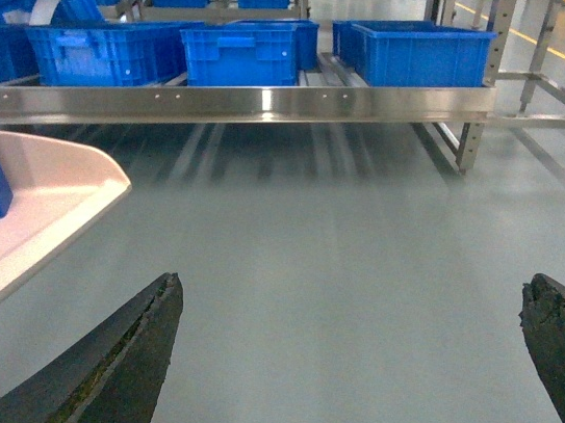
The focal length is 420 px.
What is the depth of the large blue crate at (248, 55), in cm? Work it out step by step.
Actual size ≈ 30.3 cm
Edge pixels: (186, 55), (294, 55)
Size in pixels = 294 − 186 = 108 px
Distance from the camera = focal length × actual size / size in pixels = 420 × 30.3 / 108 = 117.8 cm
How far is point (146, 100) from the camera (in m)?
1.143
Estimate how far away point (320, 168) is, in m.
1.521
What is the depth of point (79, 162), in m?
0.309
